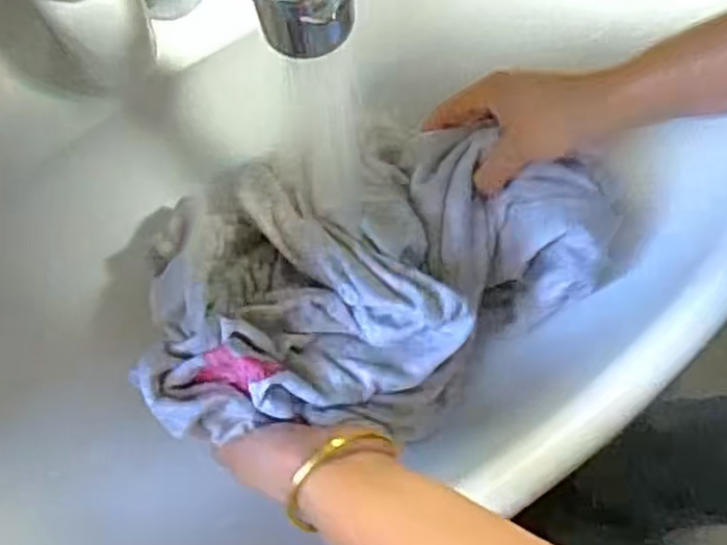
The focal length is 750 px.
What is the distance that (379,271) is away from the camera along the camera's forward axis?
466 millimetres

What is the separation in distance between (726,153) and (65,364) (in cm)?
49.4

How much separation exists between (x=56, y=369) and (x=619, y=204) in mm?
425

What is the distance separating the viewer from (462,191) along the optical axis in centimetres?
51.0

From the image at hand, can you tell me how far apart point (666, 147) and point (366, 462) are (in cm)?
33.3

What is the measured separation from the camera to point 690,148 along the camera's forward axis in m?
0.561

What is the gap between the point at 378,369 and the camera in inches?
18.10

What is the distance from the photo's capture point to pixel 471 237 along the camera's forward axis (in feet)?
1.706

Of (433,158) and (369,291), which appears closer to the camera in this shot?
(369,291)

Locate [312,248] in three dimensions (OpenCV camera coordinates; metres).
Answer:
(-0.033, -0.016, 0.478)

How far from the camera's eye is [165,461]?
0.545m

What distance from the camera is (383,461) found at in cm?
40.0

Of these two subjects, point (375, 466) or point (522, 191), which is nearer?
point (375, 466)

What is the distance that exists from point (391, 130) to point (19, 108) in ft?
0.855

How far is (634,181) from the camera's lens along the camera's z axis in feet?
1.861

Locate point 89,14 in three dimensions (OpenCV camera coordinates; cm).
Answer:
(-15.1, -14.2, 39.7)

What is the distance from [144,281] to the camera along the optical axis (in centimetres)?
57.9

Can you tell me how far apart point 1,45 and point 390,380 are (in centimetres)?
33.2

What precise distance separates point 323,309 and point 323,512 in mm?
134

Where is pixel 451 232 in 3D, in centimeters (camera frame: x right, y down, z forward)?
(5.8, -2.8, 51.4)

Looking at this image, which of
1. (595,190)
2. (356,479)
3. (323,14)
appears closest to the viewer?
(323,14)

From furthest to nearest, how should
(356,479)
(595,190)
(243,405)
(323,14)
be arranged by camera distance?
(595,190), (243,405), (356,479), (323,14)
